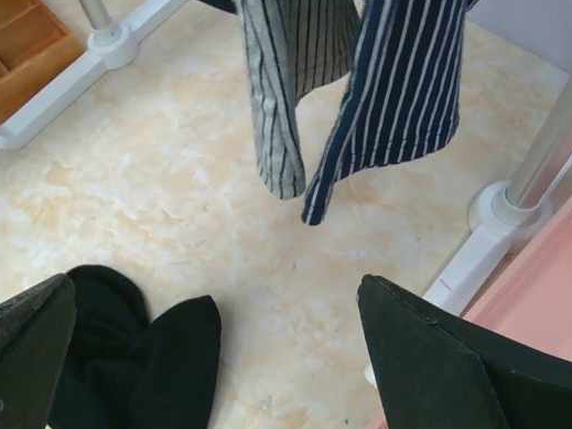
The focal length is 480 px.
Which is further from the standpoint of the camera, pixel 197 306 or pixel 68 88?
pixel 68 88

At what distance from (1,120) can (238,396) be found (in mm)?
425

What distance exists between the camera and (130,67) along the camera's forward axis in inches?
22.29

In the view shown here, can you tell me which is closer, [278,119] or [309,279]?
[278,119]

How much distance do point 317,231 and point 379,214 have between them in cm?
5.8

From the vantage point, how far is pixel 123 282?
41.6 cm

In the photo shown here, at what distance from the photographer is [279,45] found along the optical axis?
16.0 centimetres

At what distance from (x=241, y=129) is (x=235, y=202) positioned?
89 millimetres

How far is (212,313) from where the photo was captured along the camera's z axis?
377mm

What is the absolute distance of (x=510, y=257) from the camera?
41.2cm

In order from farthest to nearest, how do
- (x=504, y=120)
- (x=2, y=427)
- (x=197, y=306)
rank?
(x=504, y=120) > (x=197, y=306) > (x=2, y=427)

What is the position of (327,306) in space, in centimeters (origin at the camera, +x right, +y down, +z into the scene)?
(3.4, 7.7, 40.9)

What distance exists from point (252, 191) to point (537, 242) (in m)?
0.243

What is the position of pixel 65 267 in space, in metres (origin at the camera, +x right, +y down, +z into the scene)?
(-0.214, 0.051, 0.442)

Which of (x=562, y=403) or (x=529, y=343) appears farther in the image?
(x=529, y=343)

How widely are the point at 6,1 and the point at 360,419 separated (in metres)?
0.668

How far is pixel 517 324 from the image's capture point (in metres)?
0.391

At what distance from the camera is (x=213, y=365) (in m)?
0.366

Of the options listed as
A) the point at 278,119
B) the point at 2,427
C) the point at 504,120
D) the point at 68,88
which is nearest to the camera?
the point at 2,427

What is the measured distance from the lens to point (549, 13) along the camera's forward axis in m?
0.488

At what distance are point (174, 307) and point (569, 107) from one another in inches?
11.94

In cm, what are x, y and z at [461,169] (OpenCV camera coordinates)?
(16.1, -4.2, 46.4)

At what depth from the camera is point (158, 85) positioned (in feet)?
1.796
